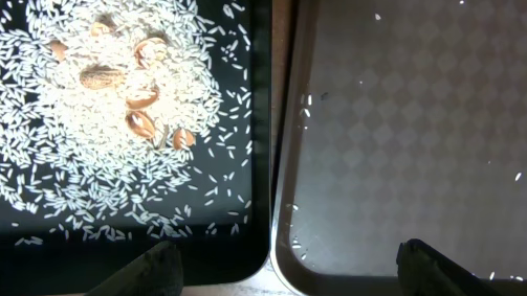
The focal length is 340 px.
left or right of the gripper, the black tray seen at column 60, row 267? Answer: left
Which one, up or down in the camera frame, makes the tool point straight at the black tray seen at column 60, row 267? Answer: down
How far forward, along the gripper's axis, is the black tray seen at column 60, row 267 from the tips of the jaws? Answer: 82 mm
